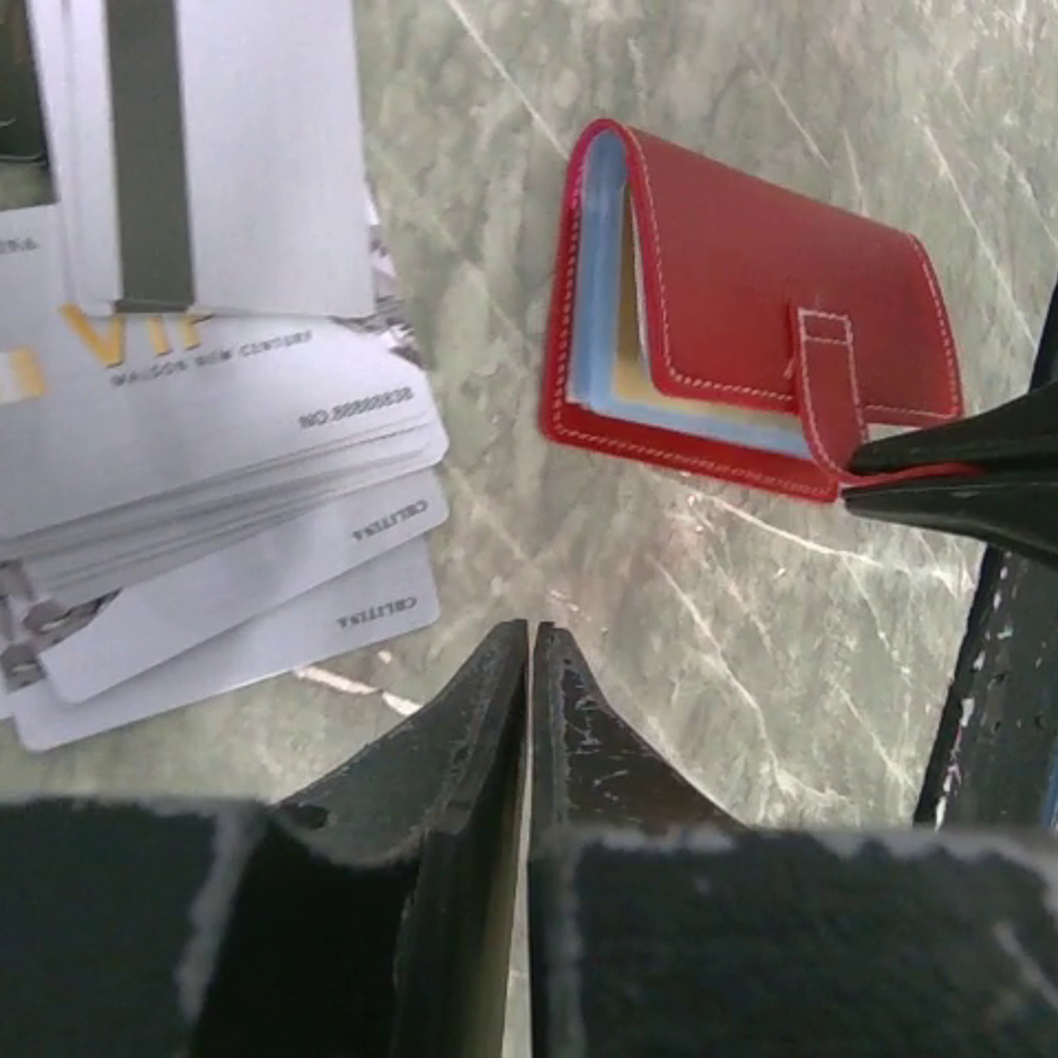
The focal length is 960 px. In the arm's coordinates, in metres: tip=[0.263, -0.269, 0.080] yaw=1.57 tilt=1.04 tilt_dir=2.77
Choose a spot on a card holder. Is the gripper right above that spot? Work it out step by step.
Card holder: pixel (750, 298)
Where the gripper would land: (376, 626)
Offset right in the picture ≈ 0.078 m
Offset up in the picture ≈ 0.076 m
Picture right, in the arm's axes = (cos(yaw), sin(yaw)) = (cos(1.57), sin(1.57)) = (0.001, 1.000)
Picture up, in the arm's axes = (-sin(yaw), cos(yaw)) = (-1.000, 0.001)
Move = offset right * picture right + offset up * picture up = 0.078 * (0.001, 1.000) + 0.076 * (-1.000, 0.001) = (-0.076, 0.078) m
New position = tip + move = (0.263, -0.269) + (-0.076, 0.078) = (0.187, -0.191) m
Length of the move = sqrt((-0.076)^2 + 0.078^2) = 0.109 m
Lined up (within 0.02 m)? 0.109 >= 0.02, so no
